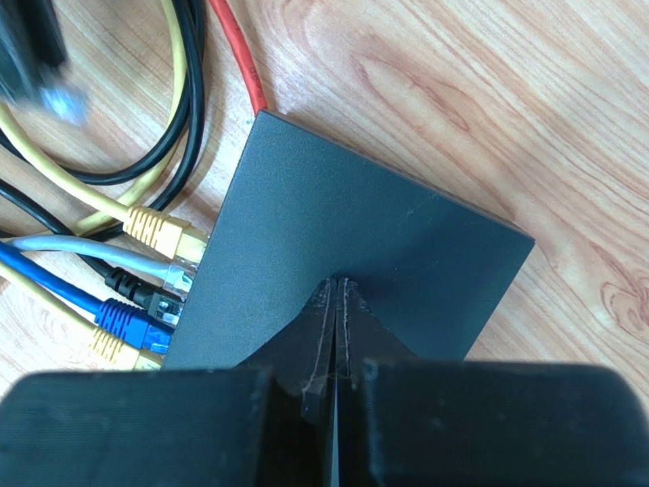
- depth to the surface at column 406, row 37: 15.4 cm
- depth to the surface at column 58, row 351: 22.4 cm
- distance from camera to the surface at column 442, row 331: 15.0 cm
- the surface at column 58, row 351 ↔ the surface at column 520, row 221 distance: 22.7 cm
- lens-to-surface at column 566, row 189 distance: 15.7 cm
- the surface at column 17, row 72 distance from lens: 12.8 cm
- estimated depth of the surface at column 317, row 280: 15.1 cm
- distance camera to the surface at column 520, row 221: 16.3 cm
